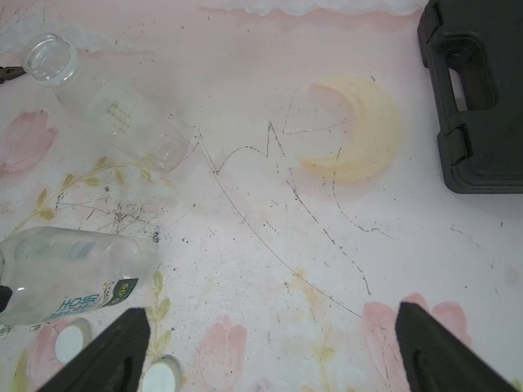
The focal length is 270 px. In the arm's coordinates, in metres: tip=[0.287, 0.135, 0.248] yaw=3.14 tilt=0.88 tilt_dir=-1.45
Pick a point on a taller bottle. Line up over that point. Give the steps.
Taller bottle: at (106, 102)
Where the gripper would land: (301, 299)
Offset right in the picture ≈ -0.171 m
Offset up in the picture ≈ 0.161 m
Picture right, in the arm's axes = (cos(yaw), sin(yaw)) = (cos(3.14), sin(3.14)) = (-1.000, 0.002)
Picture up, in the arm's axes = (-sin(yaw), cos(yaw)) = (-0.002, -1.000)
Move = offset right · picture right + offset up · picture up = -0.171 · (-1.000, 0.002) + 0.161 · (-0.002, -1.000) = (0.171, -0.161) m
Goal = tip + move = (0.287, 0.135) + (0.171, -0.161) = (0.458, -0.026) m
Length of the move = √(0.171² + (-0.161)²) = 0.235 m
Lined up already (within 0.02 m)? 0.235 ≥ 0.02, so no
